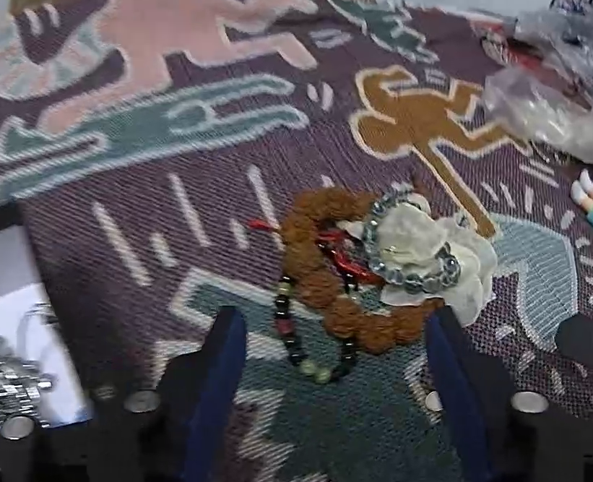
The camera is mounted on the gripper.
Operator: Pick the farther one: point 38,395 or point 101,129.
Robot: point 101,129
Operator: I'd like the distance from the camera to the cream fabric flower at pixel 463,258. In meters, please. Digits only.
Robot: 0.249
Operator: How far off is the cream fabric flower at pixel 463,258 from point 419,251, in meters? Digits only.
Robot: 0.046
Operator: Need depth of point 192,28 from the camera. In meters, please. Digits only.
Robot: 0.345
